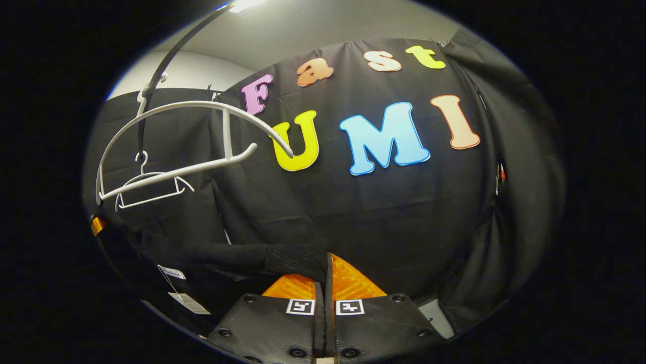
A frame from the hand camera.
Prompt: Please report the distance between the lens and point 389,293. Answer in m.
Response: 0.611 m

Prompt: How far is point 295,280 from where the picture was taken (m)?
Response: 0.090 m

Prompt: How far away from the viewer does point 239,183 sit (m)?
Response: 0.841 m

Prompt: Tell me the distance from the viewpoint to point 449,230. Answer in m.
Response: 0.512 m

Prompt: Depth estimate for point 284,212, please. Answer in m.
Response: 0.772 m

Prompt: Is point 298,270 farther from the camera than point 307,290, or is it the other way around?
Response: Point 298,270

